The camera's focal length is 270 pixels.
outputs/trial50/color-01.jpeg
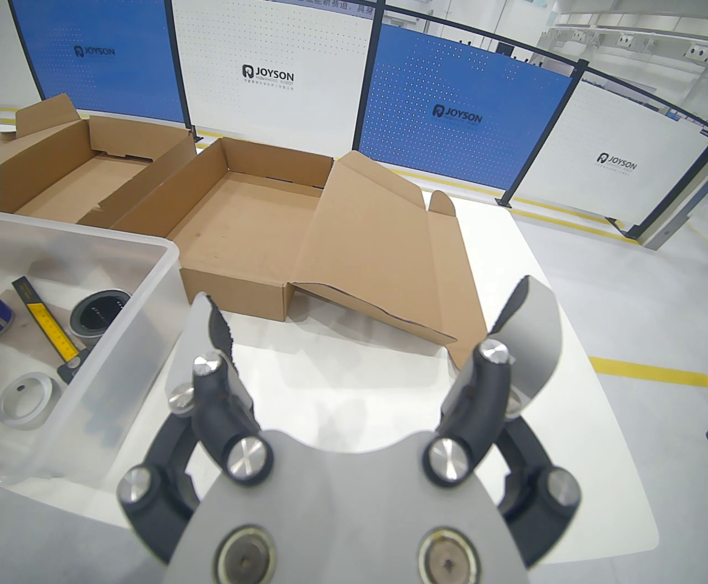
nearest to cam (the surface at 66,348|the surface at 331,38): The surface at 66,348.
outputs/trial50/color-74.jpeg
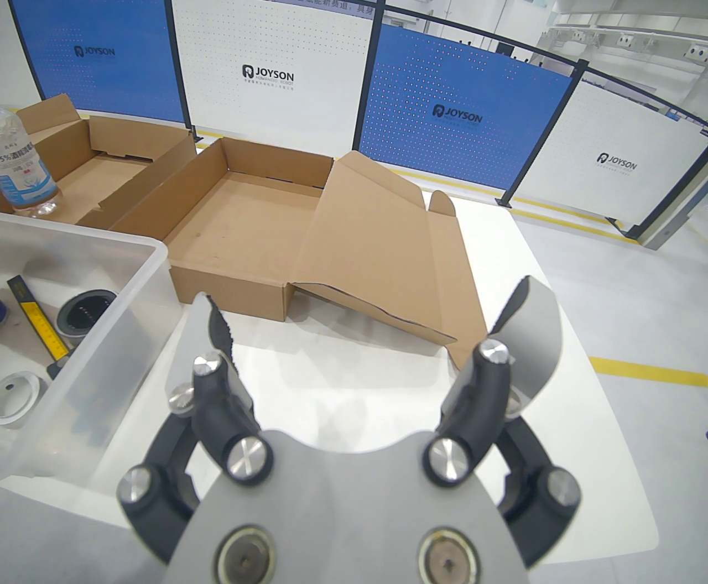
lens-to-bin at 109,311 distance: 7 in.
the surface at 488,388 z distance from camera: 3 in.
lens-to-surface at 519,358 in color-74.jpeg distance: 3 in.
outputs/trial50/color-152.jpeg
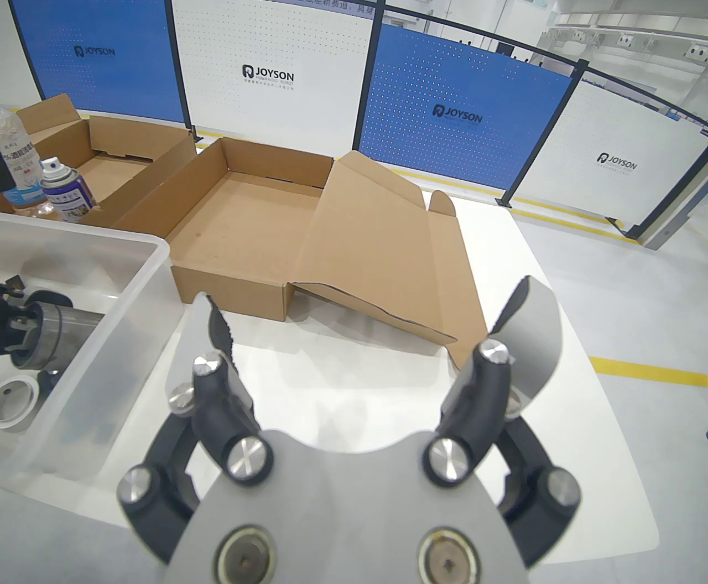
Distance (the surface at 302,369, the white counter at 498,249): 16 in.
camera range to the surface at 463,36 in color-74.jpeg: 70 in.
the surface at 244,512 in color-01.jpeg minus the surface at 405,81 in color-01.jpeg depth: -74 in.
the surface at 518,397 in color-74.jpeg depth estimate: 3 in.
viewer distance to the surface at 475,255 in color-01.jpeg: 18 in.
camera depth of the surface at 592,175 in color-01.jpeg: 86 in.
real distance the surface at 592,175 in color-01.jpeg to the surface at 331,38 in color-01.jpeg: 95 in.
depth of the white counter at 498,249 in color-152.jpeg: 19 in.
